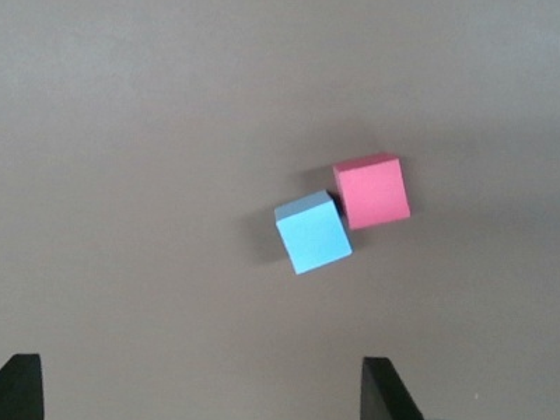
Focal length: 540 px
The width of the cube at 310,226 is 6.0 centimeters.
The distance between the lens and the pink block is 53.5 centimeters.
